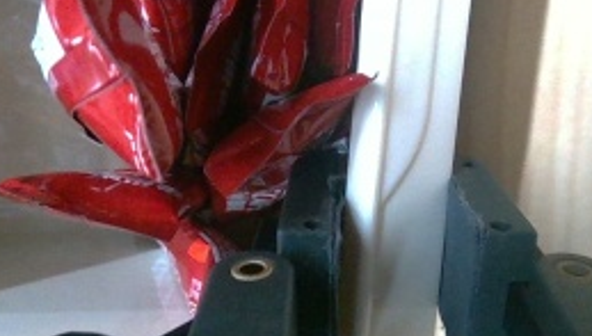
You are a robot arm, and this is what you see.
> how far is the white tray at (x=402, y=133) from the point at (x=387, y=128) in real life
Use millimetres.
3 mm
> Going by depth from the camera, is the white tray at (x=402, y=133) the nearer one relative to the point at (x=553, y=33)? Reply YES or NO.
YES
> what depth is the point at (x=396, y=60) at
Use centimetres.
8.3 cm
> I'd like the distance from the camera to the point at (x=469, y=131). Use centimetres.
12.9 cm
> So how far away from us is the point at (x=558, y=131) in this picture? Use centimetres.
11.3 cm
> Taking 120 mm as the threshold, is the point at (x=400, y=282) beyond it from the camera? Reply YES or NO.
NO
